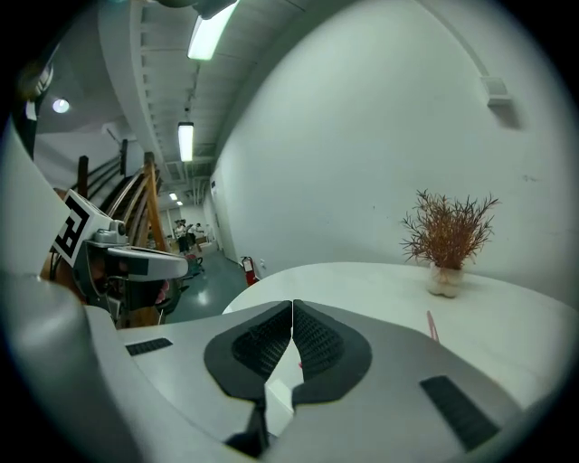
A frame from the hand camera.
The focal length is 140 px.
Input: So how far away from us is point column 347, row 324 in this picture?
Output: 0.065 m.
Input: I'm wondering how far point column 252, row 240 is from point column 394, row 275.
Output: 1.528 m.
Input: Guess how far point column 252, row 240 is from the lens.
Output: 1.657 m.
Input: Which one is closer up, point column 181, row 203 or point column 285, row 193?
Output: Point column 285, row 193.
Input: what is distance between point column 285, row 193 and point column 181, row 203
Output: 4.449 m.
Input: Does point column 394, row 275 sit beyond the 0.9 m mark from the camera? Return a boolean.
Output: False
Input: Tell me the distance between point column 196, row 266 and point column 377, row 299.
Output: 3.255 m.
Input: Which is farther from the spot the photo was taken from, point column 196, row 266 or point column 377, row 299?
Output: Point column 196, row 266.
